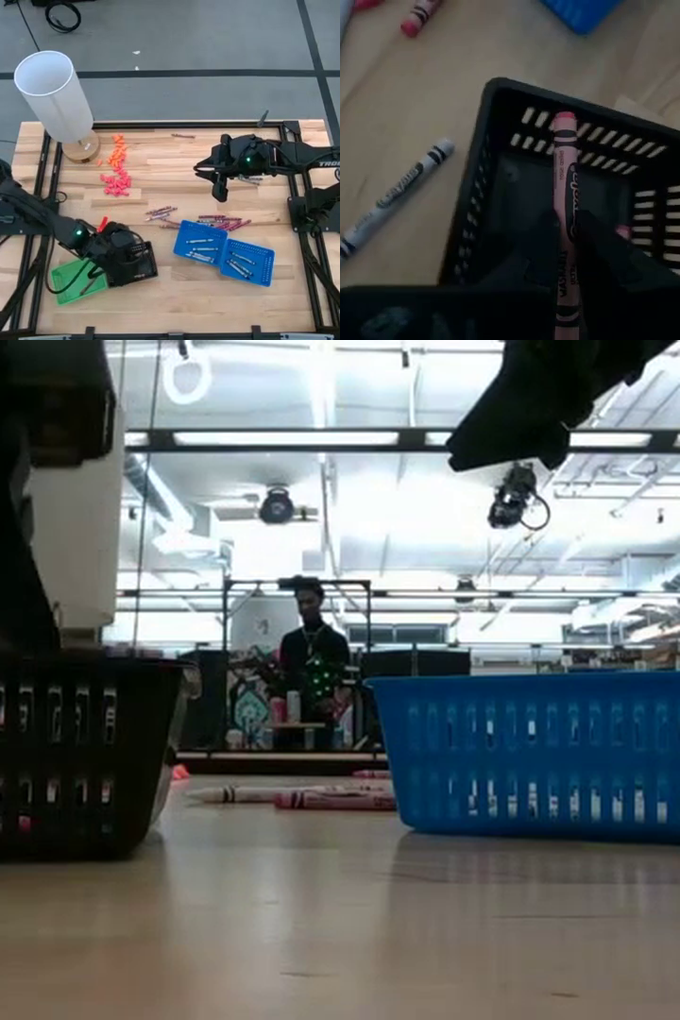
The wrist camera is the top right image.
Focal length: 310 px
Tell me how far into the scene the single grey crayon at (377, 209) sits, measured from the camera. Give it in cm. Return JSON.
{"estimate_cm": 15.4}
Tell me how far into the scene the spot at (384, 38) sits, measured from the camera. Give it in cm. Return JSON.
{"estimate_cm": 18.0}
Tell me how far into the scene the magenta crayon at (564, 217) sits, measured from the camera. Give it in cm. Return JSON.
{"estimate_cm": 9.9}
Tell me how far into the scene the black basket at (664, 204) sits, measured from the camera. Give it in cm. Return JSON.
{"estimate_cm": 15.3}
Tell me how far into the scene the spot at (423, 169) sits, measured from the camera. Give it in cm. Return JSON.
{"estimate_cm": 16.2}
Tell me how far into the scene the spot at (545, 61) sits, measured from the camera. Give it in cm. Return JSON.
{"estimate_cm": 19.5}
